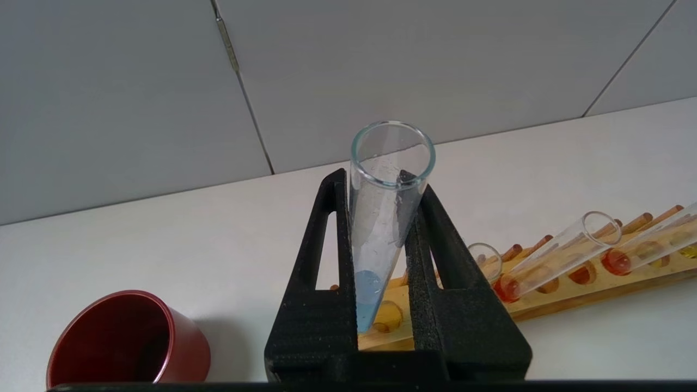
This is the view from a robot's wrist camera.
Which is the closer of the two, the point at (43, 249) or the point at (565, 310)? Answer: the point at (565, 310)
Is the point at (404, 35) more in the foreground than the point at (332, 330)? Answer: no
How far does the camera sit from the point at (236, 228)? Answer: 0.386m
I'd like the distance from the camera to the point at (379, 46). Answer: 0.298m
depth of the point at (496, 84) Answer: 0.367m
